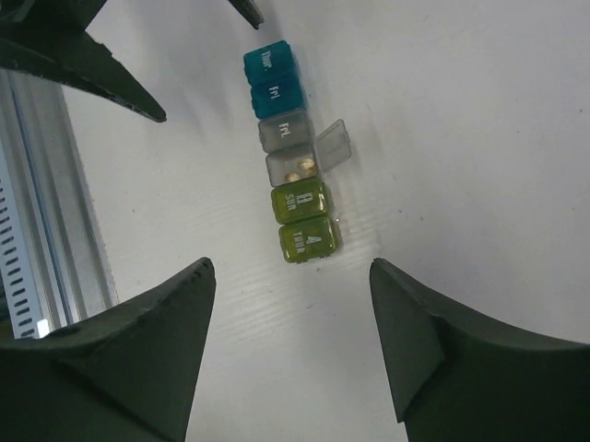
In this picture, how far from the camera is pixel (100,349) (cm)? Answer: around 6.2 centimeters
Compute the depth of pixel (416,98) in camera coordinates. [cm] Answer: around 27.8 centimeters
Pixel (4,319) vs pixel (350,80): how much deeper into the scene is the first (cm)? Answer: around 6.5 centimeters
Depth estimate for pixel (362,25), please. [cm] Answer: around 29.4 centimeters
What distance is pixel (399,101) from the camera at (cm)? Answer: around 28.1 centimeters
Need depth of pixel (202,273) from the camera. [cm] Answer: around 12.8 centimeters
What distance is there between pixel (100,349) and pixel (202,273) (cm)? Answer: around 6.6 centimeters
